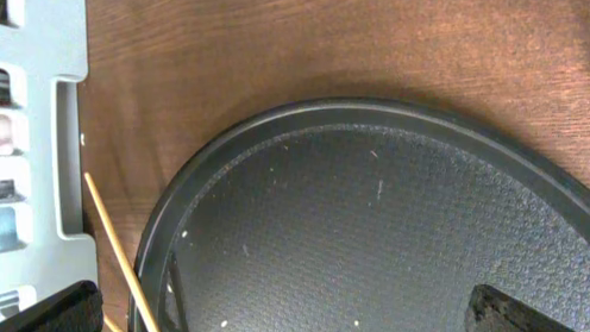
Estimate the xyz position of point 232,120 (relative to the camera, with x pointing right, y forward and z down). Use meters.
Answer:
(-0.048, 0.295, -0.035)

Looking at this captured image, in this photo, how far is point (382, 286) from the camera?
240mm

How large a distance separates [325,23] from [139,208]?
0.744 ft

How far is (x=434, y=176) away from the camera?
0.734 feet

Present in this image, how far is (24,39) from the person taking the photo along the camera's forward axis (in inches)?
12.79

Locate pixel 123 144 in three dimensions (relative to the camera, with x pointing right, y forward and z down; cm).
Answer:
(-16.0, 35.4, -2.0)

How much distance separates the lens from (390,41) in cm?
23.8

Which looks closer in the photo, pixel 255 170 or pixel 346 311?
pixel 346 311

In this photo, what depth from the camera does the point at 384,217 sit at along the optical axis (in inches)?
9.36

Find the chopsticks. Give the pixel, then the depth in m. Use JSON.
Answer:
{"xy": [114, 246], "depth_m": 0.336}

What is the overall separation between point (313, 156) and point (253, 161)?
0.048 m

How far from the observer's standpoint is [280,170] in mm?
272

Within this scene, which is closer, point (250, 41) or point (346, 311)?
point (346, 311)

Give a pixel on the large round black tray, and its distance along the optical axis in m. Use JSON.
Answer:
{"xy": [381, 223], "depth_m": 0.239}

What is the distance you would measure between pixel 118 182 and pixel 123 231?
4.6 centimetres

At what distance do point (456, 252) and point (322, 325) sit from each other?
100 mm

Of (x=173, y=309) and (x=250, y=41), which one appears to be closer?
(x=250, y=41)

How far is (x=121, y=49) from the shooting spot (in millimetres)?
354

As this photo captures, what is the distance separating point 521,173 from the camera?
19.9cm
